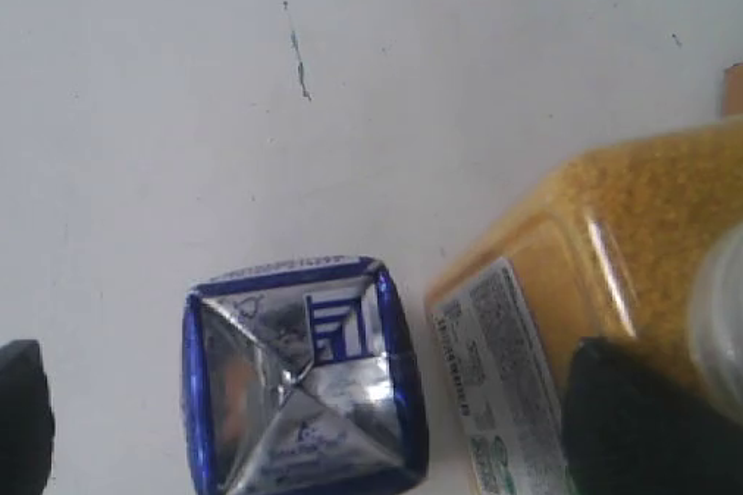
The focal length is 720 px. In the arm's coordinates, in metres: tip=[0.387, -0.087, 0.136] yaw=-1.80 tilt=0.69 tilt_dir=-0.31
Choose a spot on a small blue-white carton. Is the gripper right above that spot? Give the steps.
Small blue-white carton: pixel (303, 385)
Spot straight below the gripper: (299, 400)
Error right in the image ≈ 0.001 m
Error up in the image ≈ 0.003 m
Image right, in the arm's axes = (cos(yaw), sin(yaw)) = (cos(-1.80), sin(-1.80)) = (-0.227, -0.974)
Image up, in the arm's axes = (-sin(yaw), cos(yaw)) = (0.974, -0.227)
Move = error right × image right + error up × image up = 0.001 × (-0.227, -0.974) + 0.003 × (0.974, -0.227) = (0.003, -0.002) m
New position = tip + move = (0.387, -0.087) + (0.003, -0.002) = (0.390, -0.089) m
Length of the move = √(0.003² + (-0.002)²) = 0.004 m
Lined up (within 0.02 m)? 0.004 < 0.02, so yes
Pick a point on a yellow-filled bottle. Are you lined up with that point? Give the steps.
Yellow-filled bottle: pixel (567, 320)
Spot straight below the gripper: (299, 400)
Error right in the image ≈ 0.045 m
Error up in the image ≈ 0.013 m
Image right, in the arm's axes = (cos(yaw), sin(yaw)) = (cos(-1.80), sin(-1.80)) = (-0.227, -0.974)
Image up, in the arm's axes = (-sin(yaw), cos(yaw)) = (0.974, -0.227)
Move = error right × image right + error up × image up = 0.045 × (-0.227, -0.974) + 0.013 × (0.974, -0.227) = (0.002, -0.047) m
New position = tip + move = (0.387, -0.087) + (0.002, -0.047) = (0.389, -0.134) m
Length of the move = √(0.002² + (-0.047)²) = 0.047 m
Lined up (within 0.02 m)? 0.047 ≥ 0.02, so no
